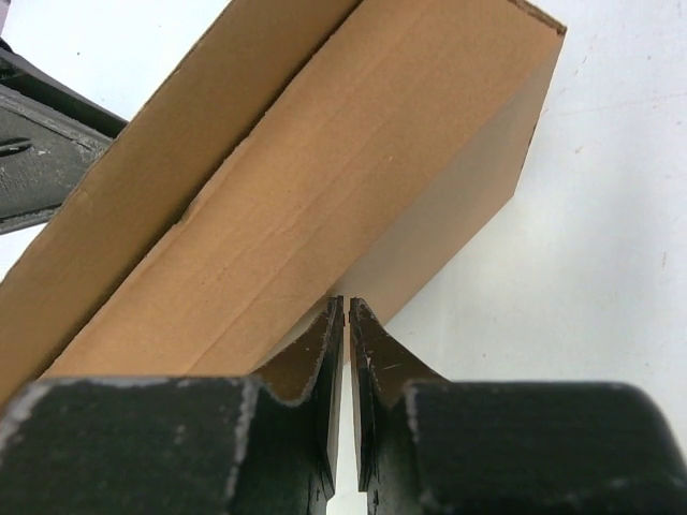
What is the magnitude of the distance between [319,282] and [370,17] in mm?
92

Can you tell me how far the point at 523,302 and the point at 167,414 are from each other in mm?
283

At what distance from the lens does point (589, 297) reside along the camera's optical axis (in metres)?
0.27

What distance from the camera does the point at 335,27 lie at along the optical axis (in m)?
0.14

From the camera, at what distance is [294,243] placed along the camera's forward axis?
0.14m

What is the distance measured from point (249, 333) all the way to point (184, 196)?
0.05 metres

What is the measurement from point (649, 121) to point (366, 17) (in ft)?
0.82

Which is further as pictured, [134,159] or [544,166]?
[544,166]

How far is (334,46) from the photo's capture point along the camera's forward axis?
0.14m

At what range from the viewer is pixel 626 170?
28.3cm

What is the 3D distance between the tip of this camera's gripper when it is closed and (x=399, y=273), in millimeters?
65

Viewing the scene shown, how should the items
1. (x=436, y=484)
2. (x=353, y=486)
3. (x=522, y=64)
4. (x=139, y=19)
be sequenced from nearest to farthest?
1. (x=436, y=484)
2. (x=522, y=64)
3. (x=353, y=486)
4. (x=139, y=19)

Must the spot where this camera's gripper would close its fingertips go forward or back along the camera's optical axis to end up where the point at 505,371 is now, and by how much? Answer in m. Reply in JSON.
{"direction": "forward", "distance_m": 0.125}

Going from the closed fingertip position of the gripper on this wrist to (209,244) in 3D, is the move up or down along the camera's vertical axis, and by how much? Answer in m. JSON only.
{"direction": "up", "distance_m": 0.021}

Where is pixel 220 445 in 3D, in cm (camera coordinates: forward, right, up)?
(3.3, -1.0, -1.5)

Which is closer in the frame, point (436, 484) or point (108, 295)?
point (436, 484)

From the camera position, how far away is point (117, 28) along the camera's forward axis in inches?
20.36

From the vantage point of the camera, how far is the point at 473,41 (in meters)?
0.13

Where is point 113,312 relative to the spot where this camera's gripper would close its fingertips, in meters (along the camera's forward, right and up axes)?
(0.007, -0.086, -0.005)

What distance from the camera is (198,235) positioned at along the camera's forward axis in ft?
0.49

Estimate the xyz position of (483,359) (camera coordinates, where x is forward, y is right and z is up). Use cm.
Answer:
(28.1, 9.3, -7.0)

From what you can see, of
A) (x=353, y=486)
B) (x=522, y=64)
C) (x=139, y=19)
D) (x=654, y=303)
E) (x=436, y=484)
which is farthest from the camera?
(x=139, y=19)

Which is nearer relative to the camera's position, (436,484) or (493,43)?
(436,484)

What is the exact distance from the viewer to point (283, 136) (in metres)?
0.14

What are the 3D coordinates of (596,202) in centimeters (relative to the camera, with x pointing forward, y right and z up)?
(28.3, 17.2, 3.6)

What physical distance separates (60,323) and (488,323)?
0.24 m

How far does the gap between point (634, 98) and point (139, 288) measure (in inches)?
13.31
